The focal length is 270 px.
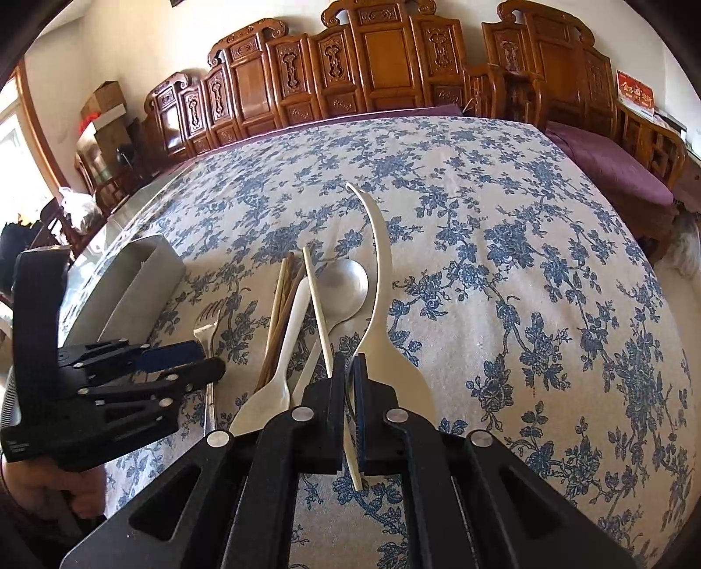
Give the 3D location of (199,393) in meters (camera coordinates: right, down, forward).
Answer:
(-0.117, 0.077, 0.179)

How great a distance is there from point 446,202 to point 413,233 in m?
0.065

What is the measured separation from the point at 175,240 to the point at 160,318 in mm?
168

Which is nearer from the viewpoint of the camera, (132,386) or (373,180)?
(132,386)

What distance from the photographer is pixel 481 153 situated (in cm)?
33.6

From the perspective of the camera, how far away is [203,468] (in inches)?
2.04

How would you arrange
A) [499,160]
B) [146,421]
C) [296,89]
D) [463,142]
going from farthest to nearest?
1. [296,89]
2. [463,142]
3. [499,160]
4. [146,421]

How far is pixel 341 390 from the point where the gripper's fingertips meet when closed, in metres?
0.033

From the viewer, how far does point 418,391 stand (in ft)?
0.428

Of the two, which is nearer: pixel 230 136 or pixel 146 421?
pixel 146 421

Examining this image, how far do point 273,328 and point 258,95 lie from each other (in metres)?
1.428

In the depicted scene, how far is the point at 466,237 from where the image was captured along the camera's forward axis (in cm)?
22.6

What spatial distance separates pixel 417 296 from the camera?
0.197m

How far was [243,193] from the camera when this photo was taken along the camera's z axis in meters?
0.396

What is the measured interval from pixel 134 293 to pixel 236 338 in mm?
132

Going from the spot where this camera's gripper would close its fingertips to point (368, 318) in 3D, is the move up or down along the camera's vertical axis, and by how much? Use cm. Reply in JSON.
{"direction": "up", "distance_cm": 2.0}

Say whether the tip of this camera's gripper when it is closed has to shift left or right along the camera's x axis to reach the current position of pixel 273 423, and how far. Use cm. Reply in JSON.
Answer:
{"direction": "left", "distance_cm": 2.4}

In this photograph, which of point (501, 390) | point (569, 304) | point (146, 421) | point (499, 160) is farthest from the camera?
point (499, 160)

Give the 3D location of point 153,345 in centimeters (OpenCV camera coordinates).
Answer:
(-20.2, 5.2, 22.3)

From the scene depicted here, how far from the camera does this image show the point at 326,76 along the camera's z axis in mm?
946

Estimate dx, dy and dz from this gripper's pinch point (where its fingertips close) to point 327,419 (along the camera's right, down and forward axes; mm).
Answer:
(-8, 4, -47)

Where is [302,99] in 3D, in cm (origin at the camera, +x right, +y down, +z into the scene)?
(-22.7, -95.2, 104.3)

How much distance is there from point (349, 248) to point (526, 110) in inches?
30.93

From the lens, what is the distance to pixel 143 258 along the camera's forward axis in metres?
0.299

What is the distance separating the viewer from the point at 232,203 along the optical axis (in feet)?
1.215

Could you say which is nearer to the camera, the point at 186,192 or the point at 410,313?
the point at 410,313
